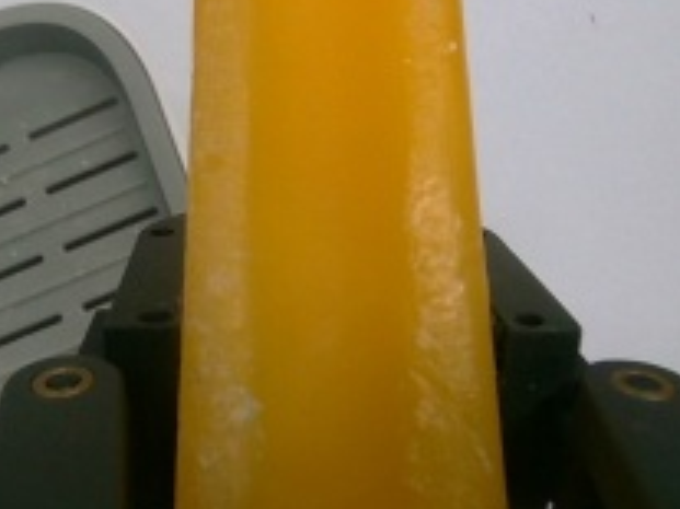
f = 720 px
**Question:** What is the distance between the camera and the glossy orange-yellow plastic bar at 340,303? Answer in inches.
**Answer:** ~3.0 inches.

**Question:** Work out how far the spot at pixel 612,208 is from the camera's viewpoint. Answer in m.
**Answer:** ~0.257 meters.

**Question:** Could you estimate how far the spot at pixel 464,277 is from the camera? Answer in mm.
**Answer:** ~79 millimeters.

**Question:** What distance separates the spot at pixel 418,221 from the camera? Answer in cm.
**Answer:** ~7.9 centimeters.

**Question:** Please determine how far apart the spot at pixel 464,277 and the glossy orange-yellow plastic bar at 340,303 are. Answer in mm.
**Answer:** ~14 millimeters.

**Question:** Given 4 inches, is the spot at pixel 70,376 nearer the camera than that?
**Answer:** Yes.

